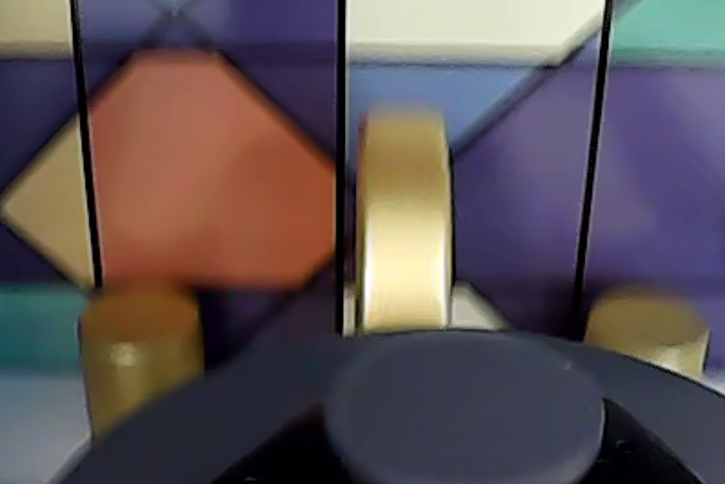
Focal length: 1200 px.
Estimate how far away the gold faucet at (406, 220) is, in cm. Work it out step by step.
Physical span ≈ 1.5 cm
Edge pixels: (357, 220), (451, 220)
Span in the image = 451 - 357 = 94 px
Distance = focal length · physical span / span in the image = 1200 · 1.5 / 94 = 19.1 cm
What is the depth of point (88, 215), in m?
0.28
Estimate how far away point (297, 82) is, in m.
0.26
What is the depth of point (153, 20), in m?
0.25
